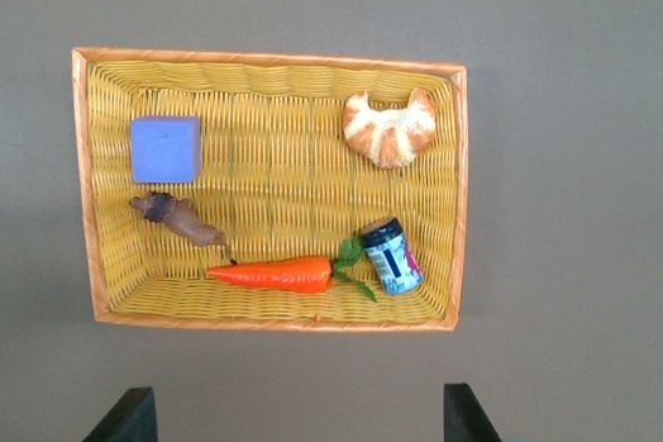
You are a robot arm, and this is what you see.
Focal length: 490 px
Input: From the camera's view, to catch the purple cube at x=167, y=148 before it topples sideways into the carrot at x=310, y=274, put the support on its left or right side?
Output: right
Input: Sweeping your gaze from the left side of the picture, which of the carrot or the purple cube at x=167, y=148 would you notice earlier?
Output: the purple cube
